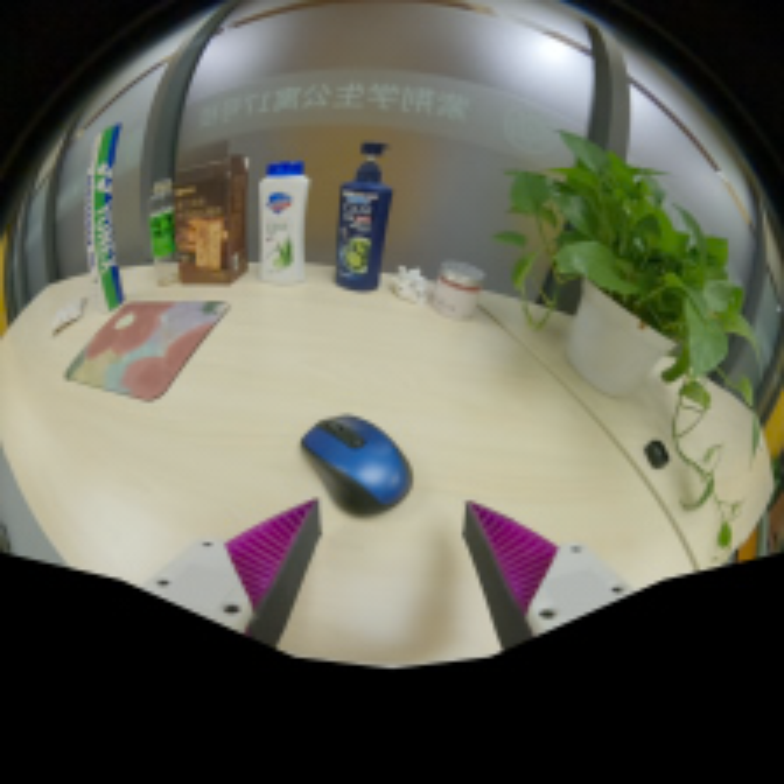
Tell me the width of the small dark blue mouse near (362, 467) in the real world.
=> 5.2 cm.
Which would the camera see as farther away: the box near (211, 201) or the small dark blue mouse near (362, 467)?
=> The box.
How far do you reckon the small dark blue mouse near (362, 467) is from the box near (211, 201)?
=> 44.9 cm.
